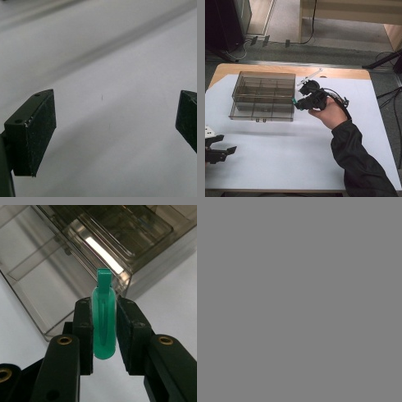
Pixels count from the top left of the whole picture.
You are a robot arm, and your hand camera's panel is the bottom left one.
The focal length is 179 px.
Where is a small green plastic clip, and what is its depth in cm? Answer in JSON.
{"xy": [104, 324], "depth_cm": 9.7}
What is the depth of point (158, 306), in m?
0.224
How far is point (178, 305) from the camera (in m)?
0.221
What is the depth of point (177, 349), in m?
0.066
